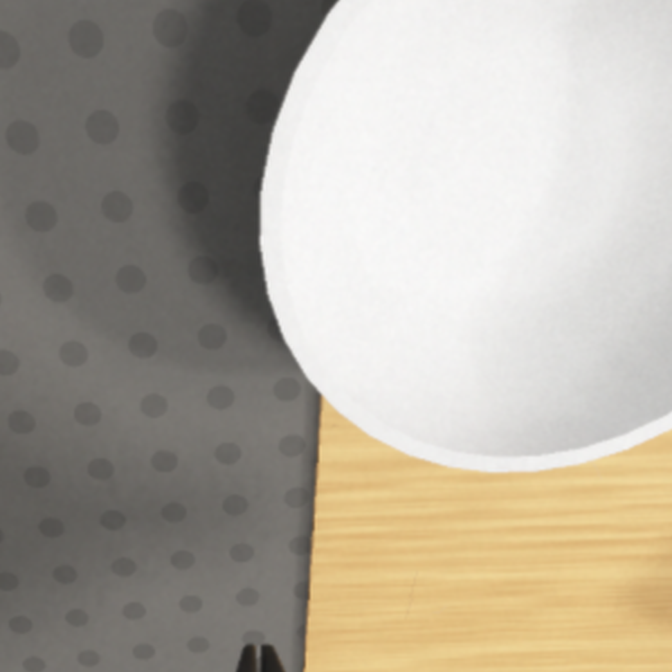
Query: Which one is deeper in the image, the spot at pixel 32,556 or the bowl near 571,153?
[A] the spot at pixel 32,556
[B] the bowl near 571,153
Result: [A] the spot at pixel 32,556
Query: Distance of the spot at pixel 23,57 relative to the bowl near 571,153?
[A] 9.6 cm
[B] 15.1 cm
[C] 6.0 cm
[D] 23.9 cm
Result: [A] 9.6 cm
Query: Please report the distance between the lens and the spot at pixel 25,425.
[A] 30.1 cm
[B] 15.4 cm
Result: [B] 15.4 cm
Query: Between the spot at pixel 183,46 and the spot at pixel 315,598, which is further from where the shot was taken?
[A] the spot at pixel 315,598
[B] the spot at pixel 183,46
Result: [A] the spot at pixel 315,598
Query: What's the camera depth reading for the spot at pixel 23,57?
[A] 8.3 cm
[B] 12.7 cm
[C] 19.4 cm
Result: [B] 12.7 cm
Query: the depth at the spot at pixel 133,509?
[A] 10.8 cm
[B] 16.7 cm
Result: [B] 16.7 cm
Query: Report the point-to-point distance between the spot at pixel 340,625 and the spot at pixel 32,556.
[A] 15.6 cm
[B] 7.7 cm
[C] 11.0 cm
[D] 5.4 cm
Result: [B] 7.7 cm
